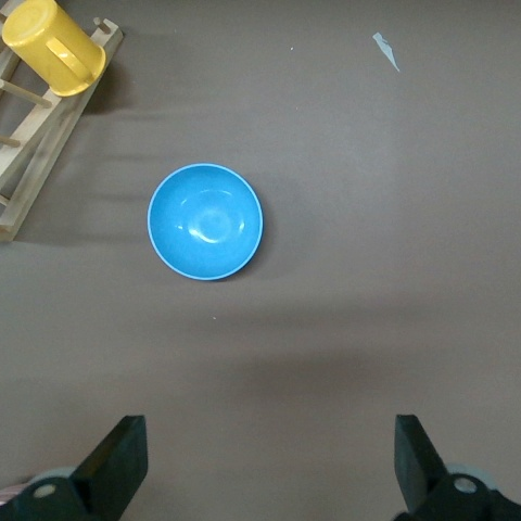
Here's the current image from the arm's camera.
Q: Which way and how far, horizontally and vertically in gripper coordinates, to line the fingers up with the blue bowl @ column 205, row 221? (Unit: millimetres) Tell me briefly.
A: Go 108 mm left and 84 mm up.
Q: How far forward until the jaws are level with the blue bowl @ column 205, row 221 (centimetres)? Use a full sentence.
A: The gripper's remaining advance to be level with the blue bowl @ column 205, row 221 is 37.6 cm.
